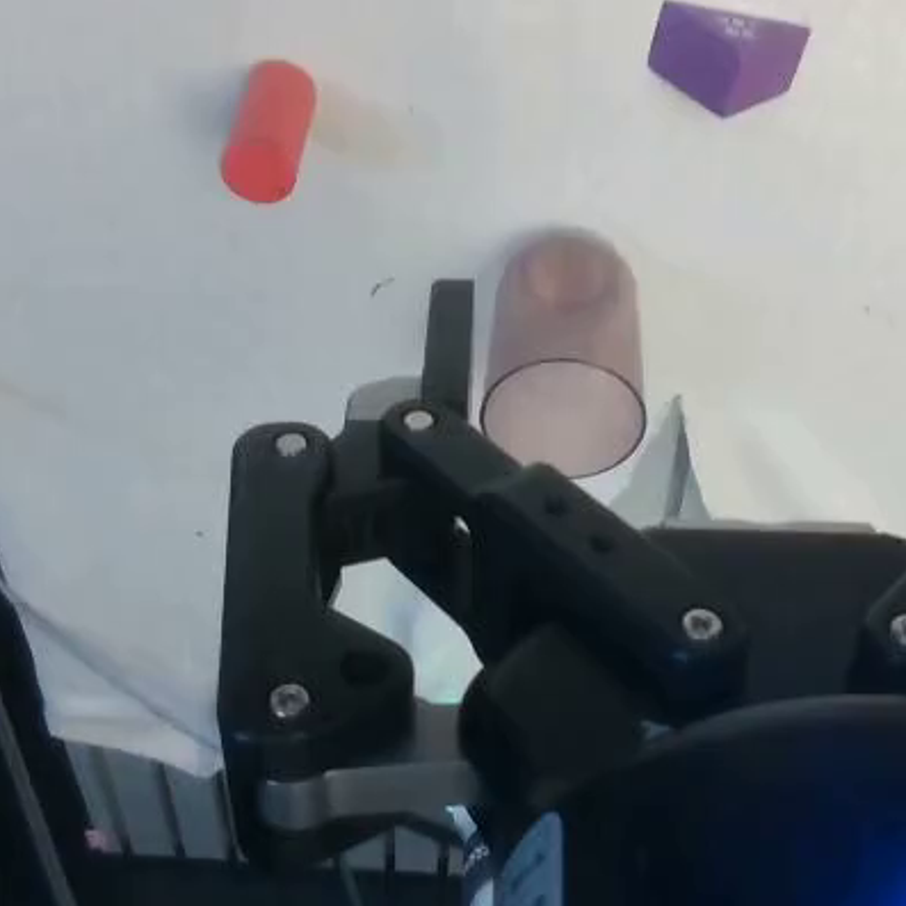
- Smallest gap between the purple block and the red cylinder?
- 5.2 inches.
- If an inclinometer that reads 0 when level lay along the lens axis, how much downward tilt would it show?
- 44 degrees.
